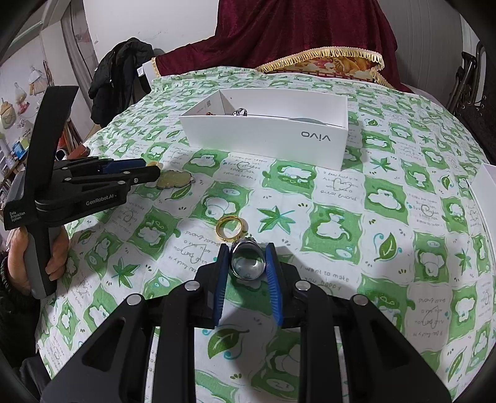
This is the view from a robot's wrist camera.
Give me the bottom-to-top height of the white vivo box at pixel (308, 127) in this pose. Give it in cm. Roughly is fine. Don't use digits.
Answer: Four centimetres
